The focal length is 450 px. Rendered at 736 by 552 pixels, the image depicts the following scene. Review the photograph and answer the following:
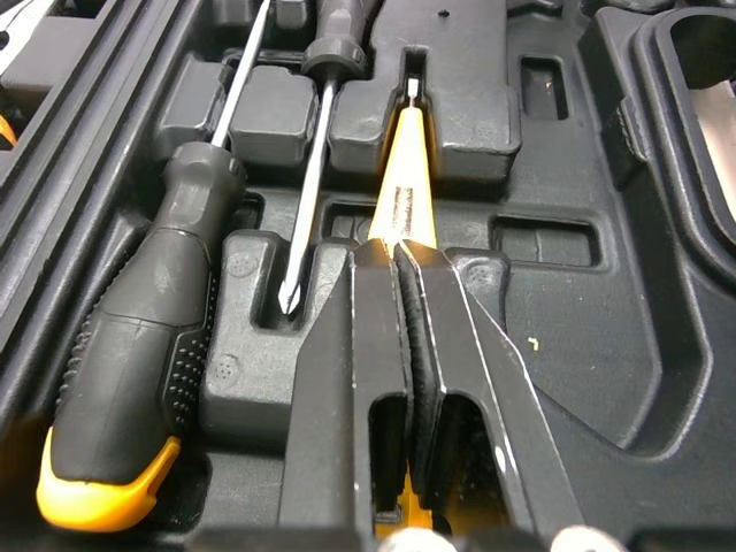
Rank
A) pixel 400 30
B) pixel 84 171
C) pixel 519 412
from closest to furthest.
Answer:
pixel 519 412 < pixel 84 171 < pixel 400 30

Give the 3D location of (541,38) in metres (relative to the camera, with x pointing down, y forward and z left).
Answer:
(-0.081, 0.154, -0.059)

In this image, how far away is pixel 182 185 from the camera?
10.5cm

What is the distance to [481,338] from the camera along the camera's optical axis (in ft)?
0.22

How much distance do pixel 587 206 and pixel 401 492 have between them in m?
0.09

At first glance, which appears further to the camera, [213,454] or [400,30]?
[400,30]

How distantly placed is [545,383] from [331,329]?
0.06 metres

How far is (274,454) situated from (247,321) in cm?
2.8

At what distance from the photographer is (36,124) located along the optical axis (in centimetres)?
10.5

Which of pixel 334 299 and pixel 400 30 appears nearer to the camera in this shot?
pixel 334 299

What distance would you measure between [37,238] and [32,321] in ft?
0.06

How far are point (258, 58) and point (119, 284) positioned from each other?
0.08 meters

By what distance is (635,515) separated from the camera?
0.247ft

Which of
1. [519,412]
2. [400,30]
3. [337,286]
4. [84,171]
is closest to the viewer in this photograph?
[519,412]

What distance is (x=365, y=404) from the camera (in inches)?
2.22

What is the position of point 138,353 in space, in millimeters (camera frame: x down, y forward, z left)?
(14, 82, 42)

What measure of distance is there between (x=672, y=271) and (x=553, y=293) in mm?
25

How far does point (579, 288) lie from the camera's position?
0.359 feet

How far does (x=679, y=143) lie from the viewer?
4.25 inches

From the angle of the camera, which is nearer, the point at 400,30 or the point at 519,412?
the point at 519,412

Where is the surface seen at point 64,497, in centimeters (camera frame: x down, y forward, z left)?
(3.6, 7.2, 4.9)

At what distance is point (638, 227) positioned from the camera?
0.368 ft

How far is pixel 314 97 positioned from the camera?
0.405ft
